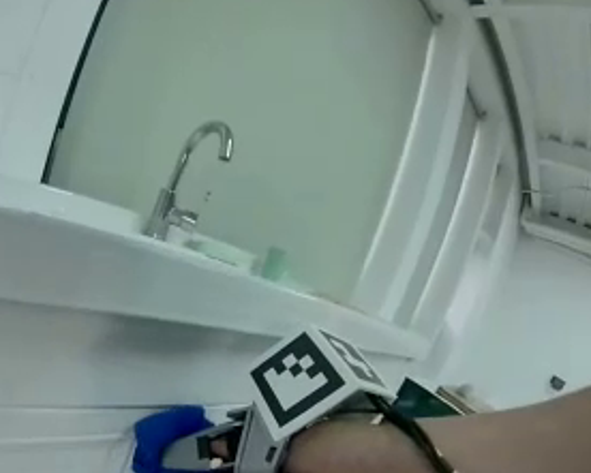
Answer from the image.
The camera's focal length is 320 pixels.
- Which is farther from the spot the photo was taken from, the faucet near x=170, y=204 or the cloth near x=159, y=433?
- the faucet
- Estimate the true distance between the faucet near x=170, y=204 and the spot at x=335, y=251.
- 91.2 centimetres
- Which of the spot at x=54, y=435 and the spot at x=369, y=319 is at the greater distance from the camera?
- the spot at x=369, y=319
- The spot at x=204, y=56 closer than the spot at x=335, y=251?
- yes
- Compare the depth of the spot at x=320, y=197 and the spot at x=101, y=262; which is closer to the camera?
- the spot at x=101, y=262
- What's the camera's distance to the spot at x=3, y=174?
- 45.8 centimetres
